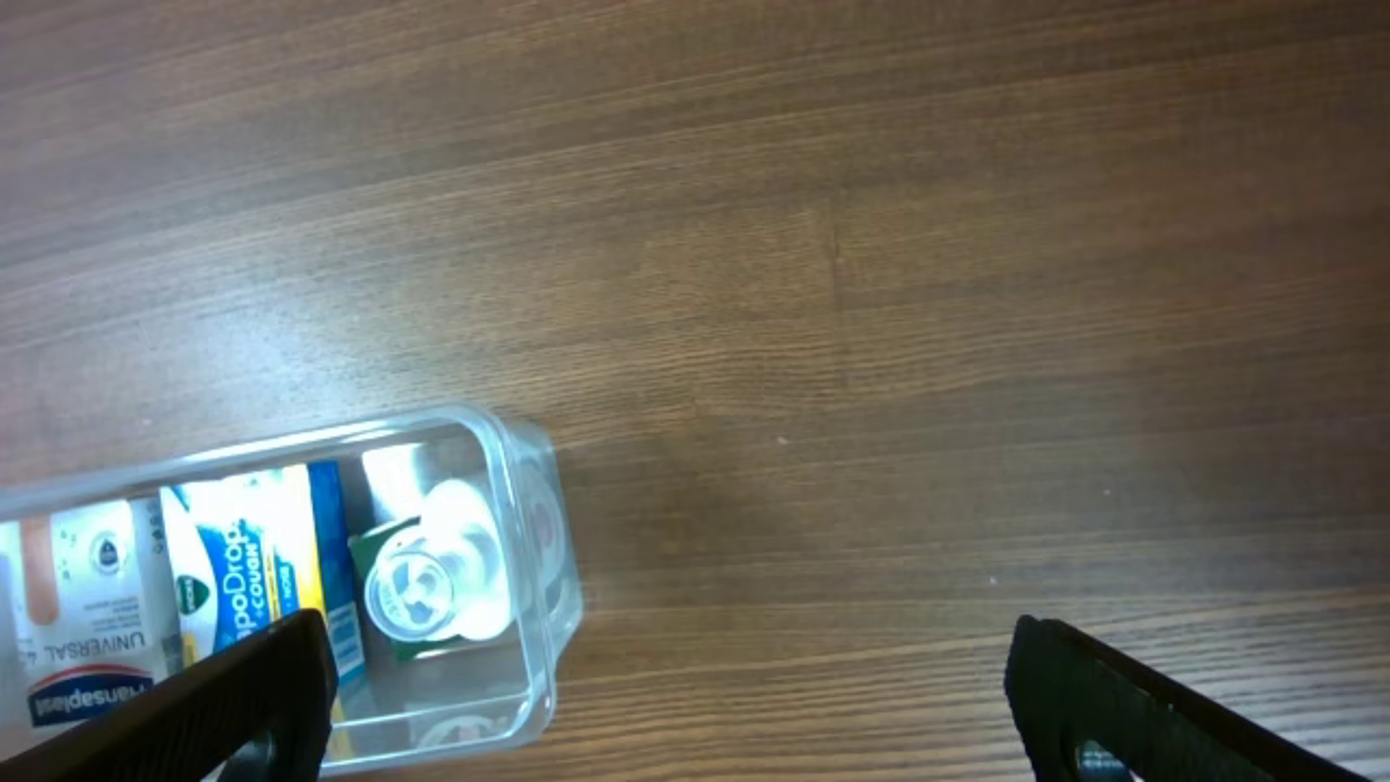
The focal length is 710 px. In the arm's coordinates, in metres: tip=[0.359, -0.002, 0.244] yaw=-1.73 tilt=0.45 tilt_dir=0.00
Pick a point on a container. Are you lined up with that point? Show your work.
Container: pixel (457, 694)
Going straight down, the gripper lands at: (731, 468)
Offset right in the picture ≈ -0.142 m
Offset up in the picture ≈ -0.120 m
Picture right, in the arm's axes = (cos(yaw), sin(yaw)) = (cos(-1.73), sin(-1.73)) = (-0.159, -0.987)
Picture up, in the arm's axes = (-sin(yaw), cos(yaw)) = (0.987, -0.159)
Move = offset right × picture right + offset up × picture up = -0.142 × (-0.159, -0.987) + (-0.120) × (0.987, -0.159) = (-0.096, 0.159) m
Target = tip + move = (0.359, -0.002) + (-0.096, 0.159) = (0.263, 0.157) m
Distance to move = √((-0.096)² + 0.159²) = 0.186 m
Lined up (within 0.02 m)? 0.186 ≥ 0.02, so no
